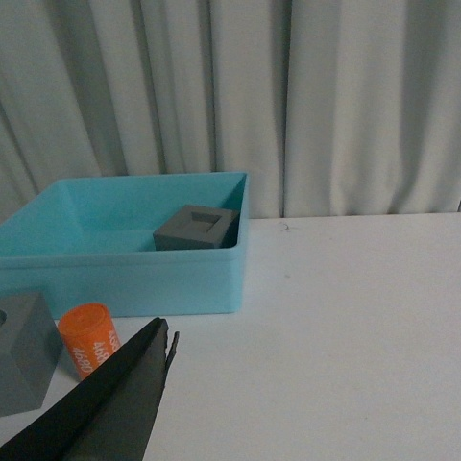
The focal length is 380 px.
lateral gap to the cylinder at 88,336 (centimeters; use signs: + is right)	-18.3
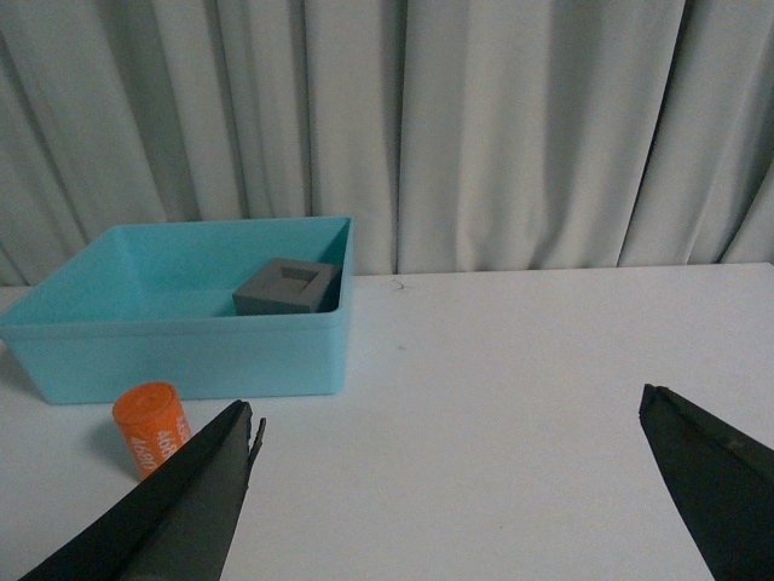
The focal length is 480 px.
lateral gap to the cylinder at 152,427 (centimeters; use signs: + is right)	-18.2
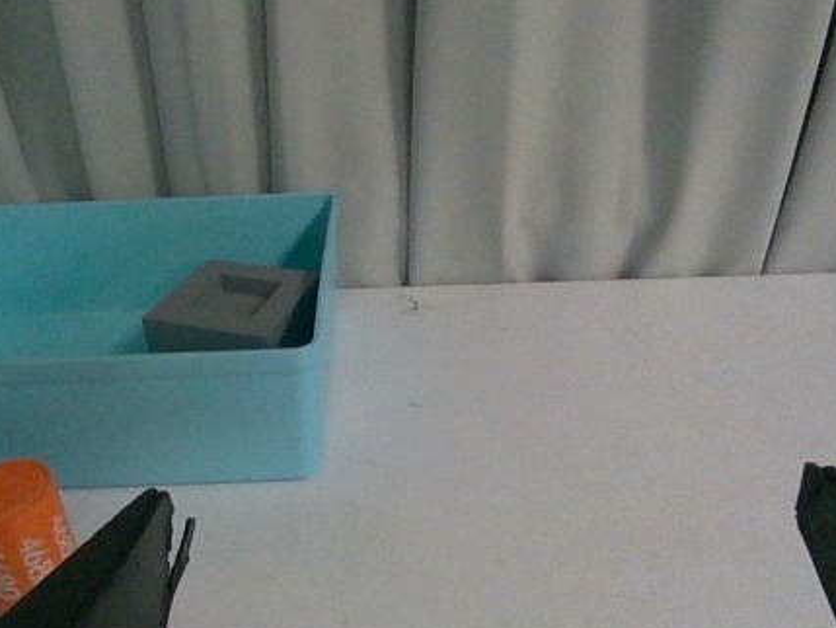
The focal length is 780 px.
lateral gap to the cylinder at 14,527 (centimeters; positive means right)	-18.2
